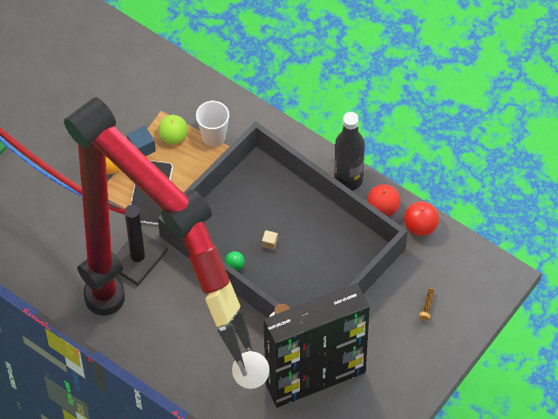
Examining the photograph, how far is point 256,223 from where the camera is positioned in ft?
15.18

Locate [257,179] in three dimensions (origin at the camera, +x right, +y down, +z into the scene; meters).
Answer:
(-0.044, -0.062, 4.678)

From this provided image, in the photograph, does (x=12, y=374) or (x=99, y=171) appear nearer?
(x=99, y=171)

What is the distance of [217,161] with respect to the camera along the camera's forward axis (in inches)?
181.73

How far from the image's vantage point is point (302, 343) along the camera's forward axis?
4.23 m

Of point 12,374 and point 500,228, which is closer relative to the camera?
point 12,374

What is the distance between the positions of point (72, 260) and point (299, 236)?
1.512 ft

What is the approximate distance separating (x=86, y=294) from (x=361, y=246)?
563mm

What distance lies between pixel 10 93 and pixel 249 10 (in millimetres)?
1205

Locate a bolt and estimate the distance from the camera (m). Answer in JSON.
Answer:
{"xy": [426, 307], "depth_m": 4.511}

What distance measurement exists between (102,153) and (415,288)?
850mm

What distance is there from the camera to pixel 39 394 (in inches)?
185.88

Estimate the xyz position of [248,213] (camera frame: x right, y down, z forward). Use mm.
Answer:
(-61, 8, 4638)

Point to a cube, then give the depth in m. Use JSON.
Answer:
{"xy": [269, 239], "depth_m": 4.577}

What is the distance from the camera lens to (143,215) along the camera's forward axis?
15.196 ft

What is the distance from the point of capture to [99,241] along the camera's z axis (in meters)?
4.28

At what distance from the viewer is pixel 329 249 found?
4595 millimetres

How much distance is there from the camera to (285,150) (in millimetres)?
4636
